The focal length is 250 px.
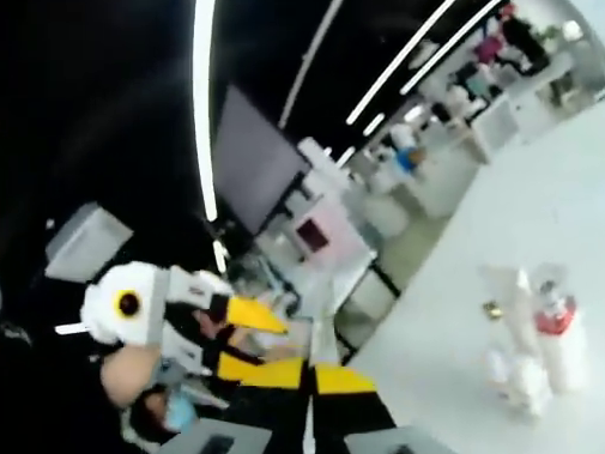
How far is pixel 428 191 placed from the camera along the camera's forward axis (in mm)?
2608

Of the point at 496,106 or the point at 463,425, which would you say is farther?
the point at 496,106

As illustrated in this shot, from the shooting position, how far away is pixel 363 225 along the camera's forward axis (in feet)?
12.947

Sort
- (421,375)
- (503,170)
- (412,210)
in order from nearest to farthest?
(421,375) < (503,170) < (412,210)

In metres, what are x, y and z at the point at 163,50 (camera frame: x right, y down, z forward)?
(-1.138, -1.463, 1.476)

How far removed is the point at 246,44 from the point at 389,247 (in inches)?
127.52

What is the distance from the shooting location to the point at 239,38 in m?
1.926

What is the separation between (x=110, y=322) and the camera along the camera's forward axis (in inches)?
6.16

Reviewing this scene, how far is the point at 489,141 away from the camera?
1.305 m

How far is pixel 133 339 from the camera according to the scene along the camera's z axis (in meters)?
0.172

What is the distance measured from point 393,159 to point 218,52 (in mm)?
2360

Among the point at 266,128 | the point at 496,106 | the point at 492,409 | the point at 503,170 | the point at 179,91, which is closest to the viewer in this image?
the point at 492,409

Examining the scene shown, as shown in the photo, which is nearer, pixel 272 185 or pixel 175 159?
pixel 272 185

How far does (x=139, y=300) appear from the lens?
178 mm

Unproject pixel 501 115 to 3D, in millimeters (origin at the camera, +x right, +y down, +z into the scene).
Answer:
(1337, -799, 1219)

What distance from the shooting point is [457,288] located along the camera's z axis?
1.581 feet

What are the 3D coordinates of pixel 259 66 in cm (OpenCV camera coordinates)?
(-50.5, -185.5, 247.9)

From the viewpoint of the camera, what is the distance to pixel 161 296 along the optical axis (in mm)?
201

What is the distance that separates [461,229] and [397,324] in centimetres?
38.0

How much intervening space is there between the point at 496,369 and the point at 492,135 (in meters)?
1.754

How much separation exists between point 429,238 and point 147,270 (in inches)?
117.62

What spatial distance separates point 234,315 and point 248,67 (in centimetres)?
292.7

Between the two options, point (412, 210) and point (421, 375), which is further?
point (412, 210)
